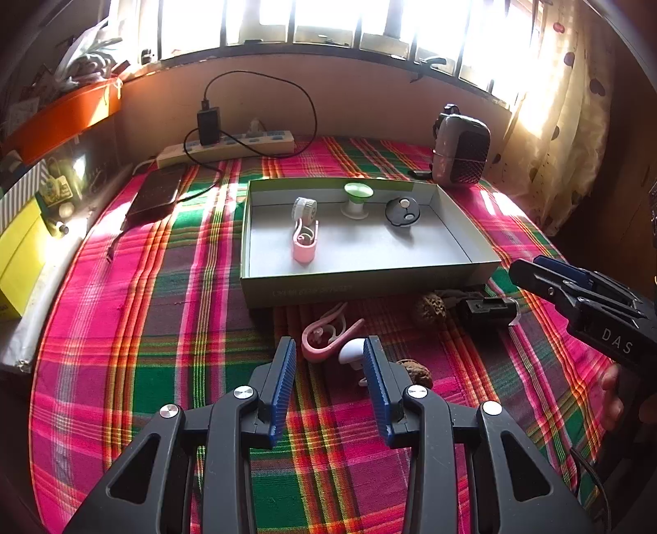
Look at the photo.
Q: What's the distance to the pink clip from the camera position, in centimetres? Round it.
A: Maybe 21 cm.
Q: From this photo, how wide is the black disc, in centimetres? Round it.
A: Just about 4 cm.
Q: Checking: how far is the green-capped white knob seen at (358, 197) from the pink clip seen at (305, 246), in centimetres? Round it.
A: Approximately 9 cm.
